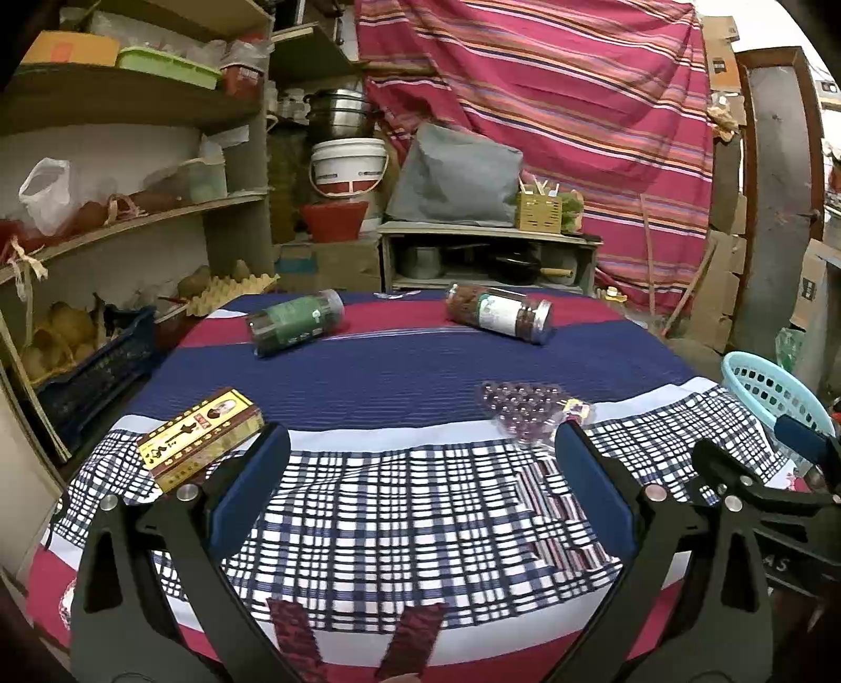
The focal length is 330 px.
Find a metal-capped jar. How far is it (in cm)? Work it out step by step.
Location: (512, 314)
Edges: (494, 331), (504, 290)
Span in the image = √((504 - 494)² + (331 - 290)²) = 42 px
Physical span ≈ 5.5 cm
Depth = focal length × physical span / span in the image = 330 × 5.5 / 42 = 43.2 cm
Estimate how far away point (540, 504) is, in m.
0.191
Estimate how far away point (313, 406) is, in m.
0.296
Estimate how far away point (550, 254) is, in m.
1.115
